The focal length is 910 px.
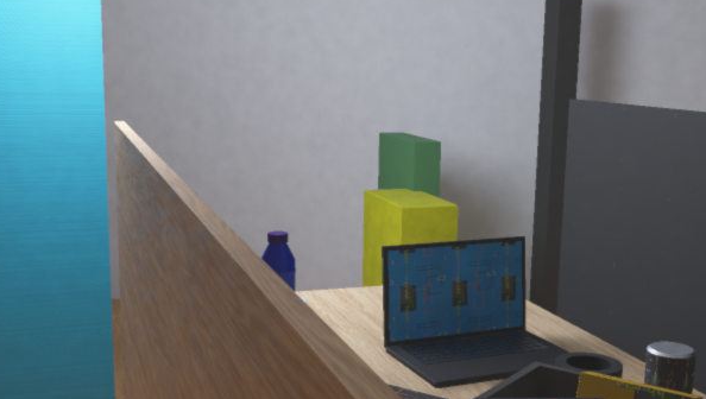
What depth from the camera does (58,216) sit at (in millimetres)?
2657

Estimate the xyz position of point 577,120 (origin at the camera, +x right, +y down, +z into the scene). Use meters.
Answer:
(0.561, -0.198, 2.268)

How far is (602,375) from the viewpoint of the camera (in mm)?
1300

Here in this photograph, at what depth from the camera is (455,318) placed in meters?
1.757

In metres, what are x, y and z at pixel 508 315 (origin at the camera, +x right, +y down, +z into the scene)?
(0.310, 0.232, 1.802)

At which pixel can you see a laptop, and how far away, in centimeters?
(460, 310), 176.0 centimeters

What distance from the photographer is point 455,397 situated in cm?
148.3

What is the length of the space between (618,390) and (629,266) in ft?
2.795

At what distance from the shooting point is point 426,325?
1.733 meters

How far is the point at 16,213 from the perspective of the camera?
2620 millimetres

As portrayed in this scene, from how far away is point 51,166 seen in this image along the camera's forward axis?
2.630 m

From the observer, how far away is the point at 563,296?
2350mm
